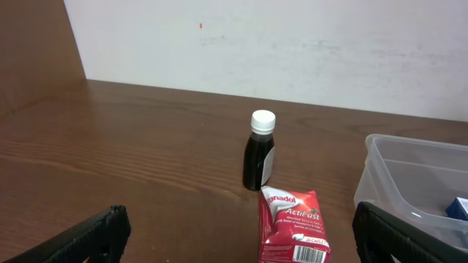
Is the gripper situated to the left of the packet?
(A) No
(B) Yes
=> B
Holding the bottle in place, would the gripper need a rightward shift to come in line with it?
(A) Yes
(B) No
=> A
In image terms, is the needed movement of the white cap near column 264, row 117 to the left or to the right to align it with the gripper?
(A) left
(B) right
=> A
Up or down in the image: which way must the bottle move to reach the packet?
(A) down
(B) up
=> A
